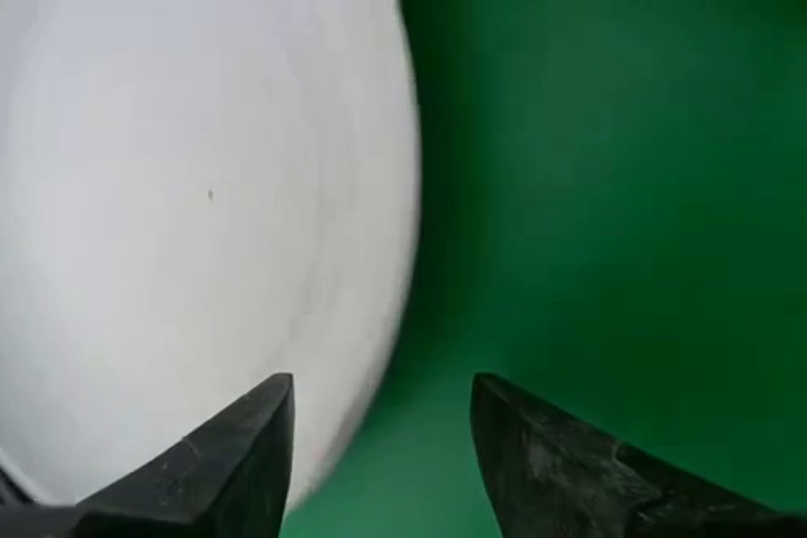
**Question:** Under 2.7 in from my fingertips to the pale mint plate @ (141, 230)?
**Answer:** No.

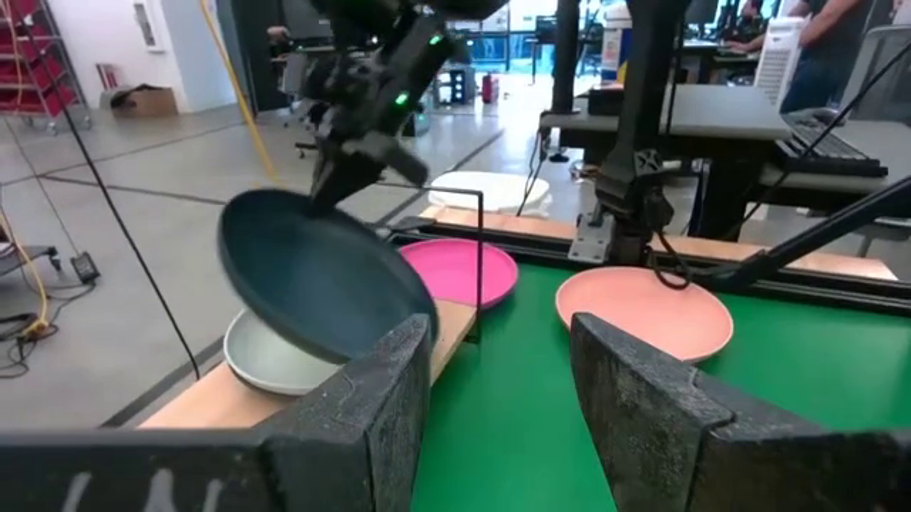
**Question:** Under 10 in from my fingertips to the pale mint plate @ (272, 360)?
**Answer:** No.

